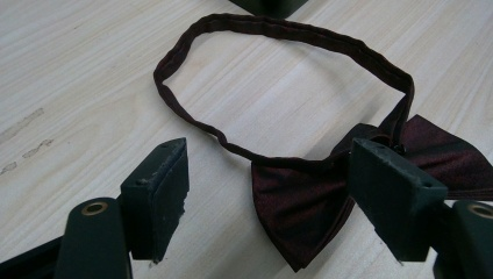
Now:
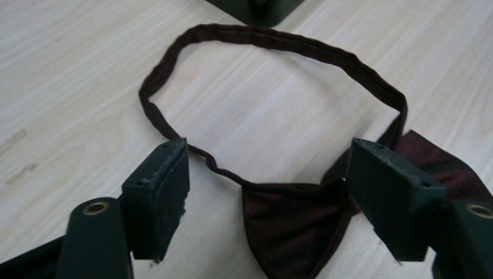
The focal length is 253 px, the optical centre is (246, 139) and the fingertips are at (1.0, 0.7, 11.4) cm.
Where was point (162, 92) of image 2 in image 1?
[175, 76]
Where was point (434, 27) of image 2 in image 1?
[439, 22]
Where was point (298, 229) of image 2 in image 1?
[307, 202]
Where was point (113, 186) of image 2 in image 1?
[125, 162]
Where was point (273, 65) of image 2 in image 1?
[283, 54]
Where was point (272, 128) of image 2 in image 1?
[281, 112]
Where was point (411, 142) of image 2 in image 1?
[417, 126]
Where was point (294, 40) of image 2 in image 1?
[304, 29]
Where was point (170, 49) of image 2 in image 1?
[184, 35]
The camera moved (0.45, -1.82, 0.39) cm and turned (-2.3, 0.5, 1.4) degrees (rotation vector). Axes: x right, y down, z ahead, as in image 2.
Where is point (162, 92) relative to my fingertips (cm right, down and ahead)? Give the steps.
Match in image 1: (175, 76)
Lens distortion: small
With the camera's turn undone = (175, 76) rotated by (2.3, -0.5, -1.4) degrees = (170, 67)
Disparity in y = 67 - 92 = -25 px
Pixels from centre = 67 - 139 = -72 px
Depth = (focal length * move down - pixels from centre * move ahead) / disparity = (253 * (-1.82) - (-72) * 0.39) / (-25) = (-460.46 - (-28.08)) / (-25) = -432.38 / (-25) = 17.3 cm
Right of the camera = (x - centre x) * depth / focal length = (162 - 246) * 17.3 / 253 = -5.7 cm
Down from the camera = (y - centre y) * depth / focal length = (92 - 139) * 17.3 / 253 = -3.2 cm
Offset = (right, down, depth) - fingertips = (-5.7, -3.2, 17.3) - (1.0, 0.7, 11.4) = (-6.7, -3.9, 5.9) cm
Between the fingers? no
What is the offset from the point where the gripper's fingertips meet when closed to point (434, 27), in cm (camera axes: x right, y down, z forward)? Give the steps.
Match in image 1: (439, 22)
Lens distortion: small
With the camera's turn undone = (439, 22) rotated by (2.3, -0.5, -1.4) degrees = (436, 5)
Disparity in y = 5 - 27 = -22 px
Pixels from centre = 5 - 139 = -134 px
Depth = (focal length * move down - pixels from centre * move ahead) / disparity = (253 * (-1.82) - (-134) * 0.39) / (-22) = (-460.46 - (-52.26)) / (-22) = -408.2 / (-22) = 18.6 cm
Right of the camera: about 14.0 cm
Down from the camera: about -8.3 cm
Offset = (right, down, depth) - fingertips = (14.0, -8.3, 18.6) - (1.0, 0.7, 11.4) = (13.0, -9.0, 7.2) cm
Between the fingers? no
